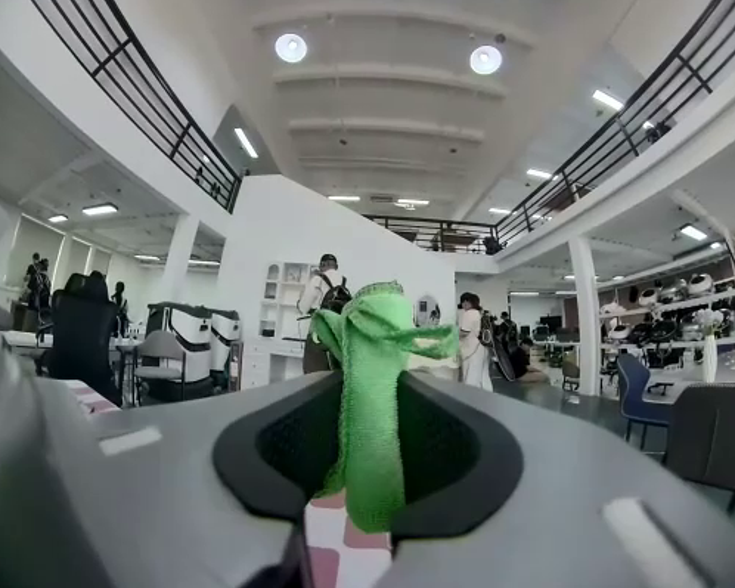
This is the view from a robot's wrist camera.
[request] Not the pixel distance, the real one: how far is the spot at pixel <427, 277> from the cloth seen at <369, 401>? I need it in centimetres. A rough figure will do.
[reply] 336 cm
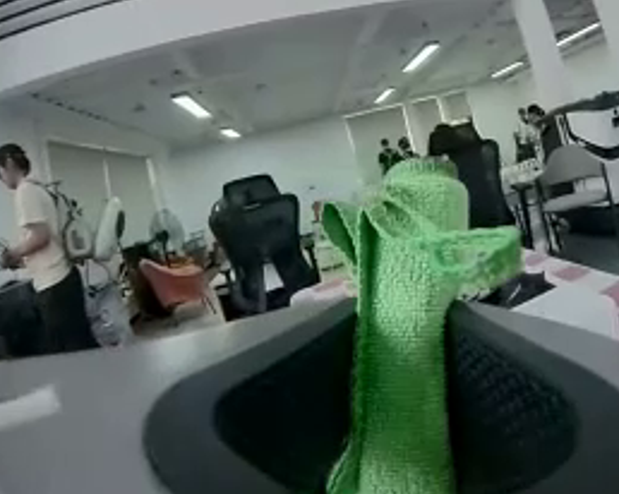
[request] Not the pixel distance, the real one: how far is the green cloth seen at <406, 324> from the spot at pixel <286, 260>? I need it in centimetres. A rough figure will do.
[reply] 218 cm
